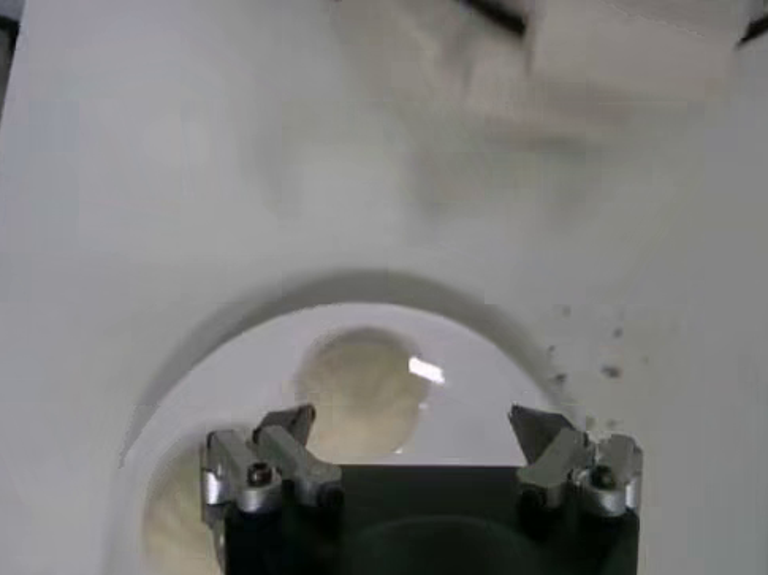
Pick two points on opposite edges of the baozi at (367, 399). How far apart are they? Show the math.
Actual span: about 8.6 cm
Endpoints: (352, 332), (380, 455)
Span in the image = sqrt((380 - 352)^2 + (455 - 332)^2) = 126 px
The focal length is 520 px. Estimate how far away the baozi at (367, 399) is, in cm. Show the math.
Depth = focal length * actual span / span in the image = 520 * 8.6 / 126 = 35.5 cm
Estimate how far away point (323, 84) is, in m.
0.355
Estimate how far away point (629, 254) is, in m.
0.377
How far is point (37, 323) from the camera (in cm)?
32.6
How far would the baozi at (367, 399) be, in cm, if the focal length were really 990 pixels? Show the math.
Depth = focal length * actual span / span in the image = 990 * 8.6 / 126 = 67.6 cm
